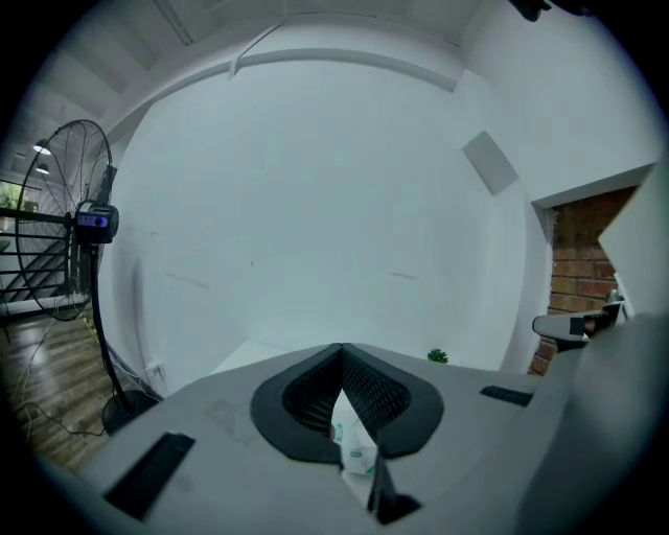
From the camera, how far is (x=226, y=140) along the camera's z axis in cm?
44.2

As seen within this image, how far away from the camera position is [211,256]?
1.471 feet

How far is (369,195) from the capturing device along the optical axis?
1.489 ft

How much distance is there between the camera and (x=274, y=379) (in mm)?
64

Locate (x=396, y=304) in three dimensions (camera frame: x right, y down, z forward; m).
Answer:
(0.179, 0.112, 0.456)

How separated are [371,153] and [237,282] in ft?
1.989

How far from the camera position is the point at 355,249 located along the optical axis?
17.90 inches

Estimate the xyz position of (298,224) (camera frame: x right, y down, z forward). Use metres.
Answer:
(-0.116, -0.130, 0.452)

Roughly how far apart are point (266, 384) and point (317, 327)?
415mm

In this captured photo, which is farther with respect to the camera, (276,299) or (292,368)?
(276,299)

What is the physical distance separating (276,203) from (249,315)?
1.184 feet

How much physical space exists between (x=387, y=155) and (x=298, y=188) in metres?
0.317

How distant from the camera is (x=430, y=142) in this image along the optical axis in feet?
1.491

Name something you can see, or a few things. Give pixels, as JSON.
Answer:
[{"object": "pack", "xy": [355, 444]}]

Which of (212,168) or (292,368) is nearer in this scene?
(292,368)

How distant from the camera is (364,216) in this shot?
454mm

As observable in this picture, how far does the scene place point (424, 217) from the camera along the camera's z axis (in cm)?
45.7
